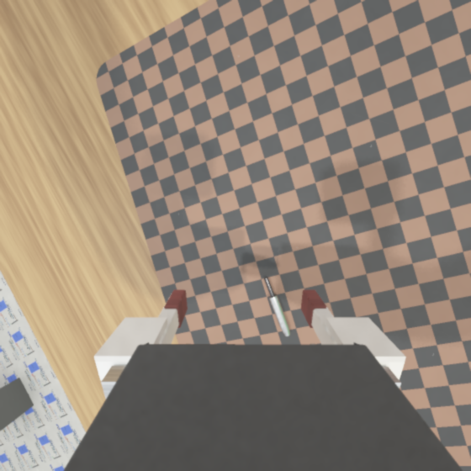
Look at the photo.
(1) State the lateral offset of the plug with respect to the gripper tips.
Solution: 3.3 centimeters to the right
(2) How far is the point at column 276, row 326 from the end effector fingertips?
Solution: 10.0 centimeters
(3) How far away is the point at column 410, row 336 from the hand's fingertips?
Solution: 16.1 centimeters
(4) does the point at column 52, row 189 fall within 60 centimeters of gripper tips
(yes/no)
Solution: yes
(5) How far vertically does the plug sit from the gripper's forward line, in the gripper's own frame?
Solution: 5.0 centimeters down
